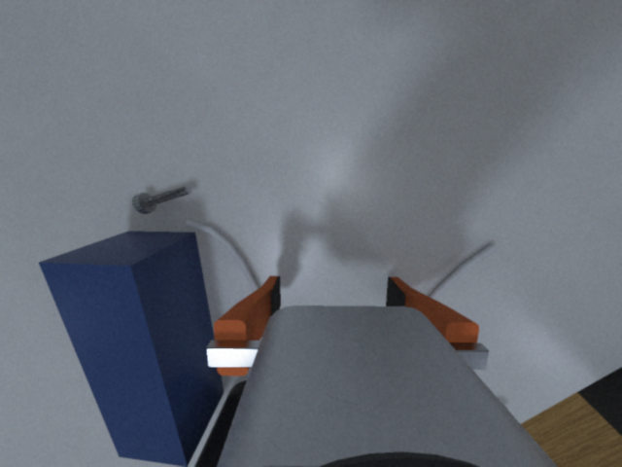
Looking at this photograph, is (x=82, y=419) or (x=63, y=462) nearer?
(x=82, y=419)

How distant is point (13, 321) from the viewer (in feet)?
0.744

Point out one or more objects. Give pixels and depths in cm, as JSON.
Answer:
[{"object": "bolt", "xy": [149, 201], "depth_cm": 15.9}, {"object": "block", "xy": [142, 339], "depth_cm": 13.4}]

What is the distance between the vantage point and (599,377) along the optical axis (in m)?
0.170

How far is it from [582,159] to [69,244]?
0.357 metres

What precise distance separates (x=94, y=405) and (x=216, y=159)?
0.307 m

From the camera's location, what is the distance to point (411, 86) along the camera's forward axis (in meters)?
0.129

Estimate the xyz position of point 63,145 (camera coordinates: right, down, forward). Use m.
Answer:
(-0.174, -0.062, 0.164)

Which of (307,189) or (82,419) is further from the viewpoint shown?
(82,419)

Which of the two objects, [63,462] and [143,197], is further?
[63,462]

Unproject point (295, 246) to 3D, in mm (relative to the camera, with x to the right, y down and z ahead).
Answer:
(-11, 9, 167)

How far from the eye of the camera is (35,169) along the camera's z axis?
173mm

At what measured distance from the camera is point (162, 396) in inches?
5.82

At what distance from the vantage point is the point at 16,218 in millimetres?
189

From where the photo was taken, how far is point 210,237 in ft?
0.568

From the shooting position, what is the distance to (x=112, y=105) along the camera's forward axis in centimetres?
15.2

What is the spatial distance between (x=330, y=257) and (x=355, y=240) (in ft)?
0.069

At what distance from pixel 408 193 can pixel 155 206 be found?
175 millimetres
